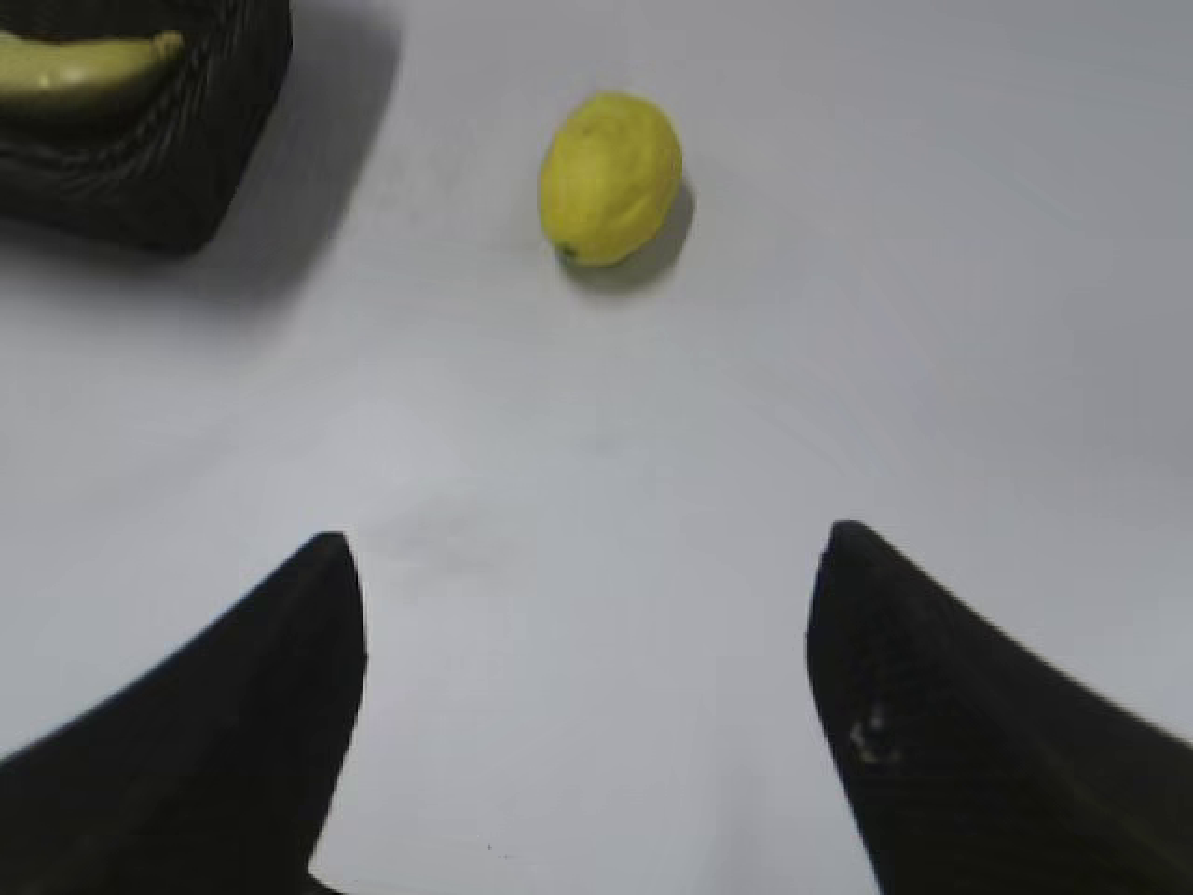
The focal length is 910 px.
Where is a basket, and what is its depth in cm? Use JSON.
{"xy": [151, 181], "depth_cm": 35.0}
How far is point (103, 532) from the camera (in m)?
0.39
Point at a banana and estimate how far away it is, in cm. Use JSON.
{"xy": [81, 82], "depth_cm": 42.0}
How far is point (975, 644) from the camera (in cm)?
8.9
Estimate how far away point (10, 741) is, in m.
0.36
